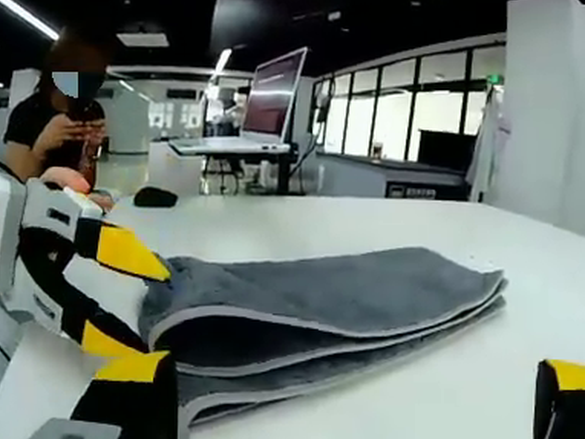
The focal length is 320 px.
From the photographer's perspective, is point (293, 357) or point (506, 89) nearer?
point (293, 357)

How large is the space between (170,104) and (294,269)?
19.187ft

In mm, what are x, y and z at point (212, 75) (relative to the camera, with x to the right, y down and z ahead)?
(-1581, -2632, 5490)

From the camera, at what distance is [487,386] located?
0.620ft

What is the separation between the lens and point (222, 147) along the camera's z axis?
27.89 inches

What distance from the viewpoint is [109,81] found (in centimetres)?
488.3

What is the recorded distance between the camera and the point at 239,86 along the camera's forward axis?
18.123 feet

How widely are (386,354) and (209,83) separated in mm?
6051

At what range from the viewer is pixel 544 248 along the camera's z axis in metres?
0.546

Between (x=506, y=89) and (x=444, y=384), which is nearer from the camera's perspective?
(x=444, y=384)

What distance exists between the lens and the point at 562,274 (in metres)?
0.404

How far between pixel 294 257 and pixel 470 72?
4.039 m

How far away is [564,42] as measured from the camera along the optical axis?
1.620 m

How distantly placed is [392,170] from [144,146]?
15.166 feet

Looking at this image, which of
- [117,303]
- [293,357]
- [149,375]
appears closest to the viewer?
[149,375]

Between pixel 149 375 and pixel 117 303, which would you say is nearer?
pixel 149 375

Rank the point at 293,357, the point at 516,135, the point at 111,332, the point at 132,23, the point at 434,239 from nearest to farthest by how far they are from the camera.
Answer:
the point at 111,332, the point at 293,357, the point at 434,239, the point at 516,135, the point at 132,23

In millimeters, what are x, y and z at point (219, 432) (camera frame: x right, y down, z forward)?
(-48, 123, 157)

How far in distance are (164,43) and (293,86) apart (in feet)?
15.972

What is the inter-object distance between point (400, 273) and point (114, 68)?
6.390 m

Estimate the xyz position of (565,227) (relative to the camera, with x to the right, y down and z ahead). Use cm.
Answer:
(211.4, 6.9, 187.1)

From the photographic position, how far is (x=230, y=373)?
0.631ft

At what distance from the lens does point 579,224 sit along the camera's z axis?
1.763 m
